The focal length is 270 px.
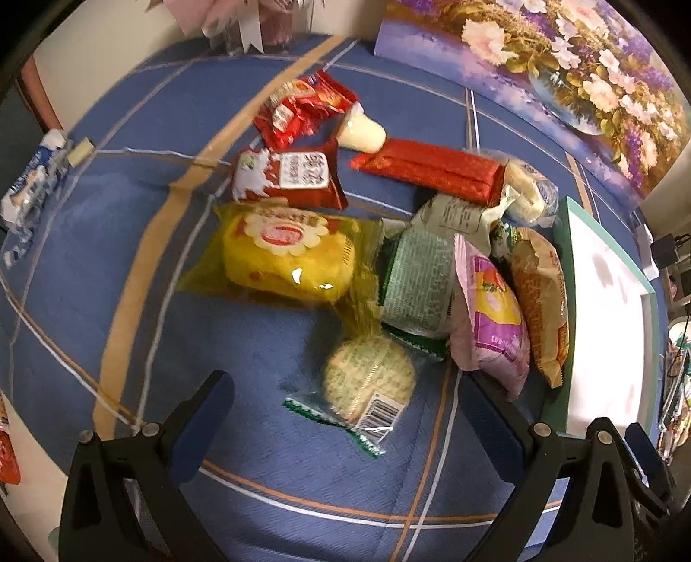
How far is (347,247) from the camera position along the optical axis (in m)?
0.129

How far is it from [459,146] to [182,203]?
0.874ft

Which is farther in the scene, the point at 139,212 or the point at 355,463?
the point at 139,212

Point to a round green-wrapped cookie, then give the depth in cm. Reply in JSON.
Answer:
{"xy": [367, 383], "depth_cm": 13.4}

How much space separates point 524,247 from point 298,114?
0.622 ft

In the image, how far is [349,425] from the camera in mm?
127

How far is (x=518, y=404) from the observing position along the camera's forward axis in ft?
0.516

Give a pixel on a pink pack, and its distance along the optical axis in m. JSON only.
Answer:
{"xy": [492, 316], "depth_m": 0.109}

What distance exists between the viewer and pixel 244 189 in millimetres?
156

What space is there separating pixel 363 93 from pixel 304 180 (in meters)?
0.177

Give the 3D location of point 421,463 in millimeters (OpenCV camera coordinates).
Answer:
(49, 106, 140)

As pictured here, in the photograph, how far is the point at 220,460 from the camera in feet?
0.419

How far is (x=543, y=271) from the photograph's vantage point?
0.363ft

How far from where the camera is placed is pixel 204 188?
6.98 inches

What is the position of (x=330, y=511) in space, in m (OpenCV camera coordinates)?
(-0.009, 0.133, 0.126)

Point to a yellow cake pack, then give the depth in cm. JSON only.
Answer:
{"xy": [290, 253], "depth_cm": 12.2}

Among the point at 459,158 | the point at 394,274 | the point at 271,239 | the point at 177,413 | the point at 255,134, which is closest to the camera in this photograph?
the point at 177,413

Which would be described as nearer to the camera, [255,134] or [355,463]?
[355,463]

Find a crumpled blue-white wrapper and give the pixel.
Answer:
(30, 190)

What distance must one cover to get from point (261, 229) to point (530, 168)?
22.5 cm

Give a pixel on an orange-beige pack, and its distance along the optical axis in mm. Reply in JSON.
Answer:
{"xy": [540, 294], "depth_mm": 119}

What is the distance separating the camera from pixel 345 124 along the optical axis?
0.556 ft
